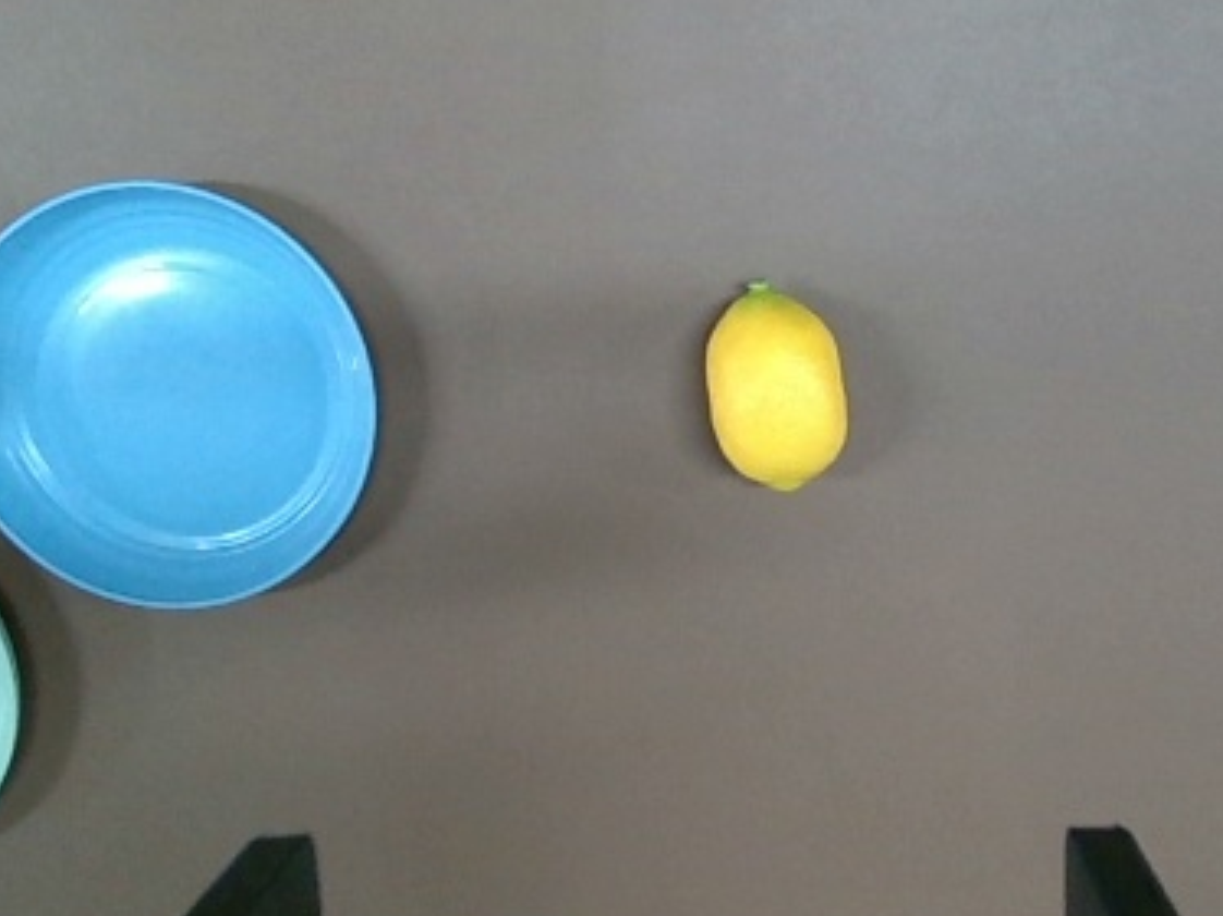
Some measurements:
From the wrist camera view, can you tell which is longer in reality, the blue plate at <158, 364> or the lemon?
The blue plate.
The blue plate at <158, 364> is the destination. Which way should the lemon be pushed: left or right?
Left.
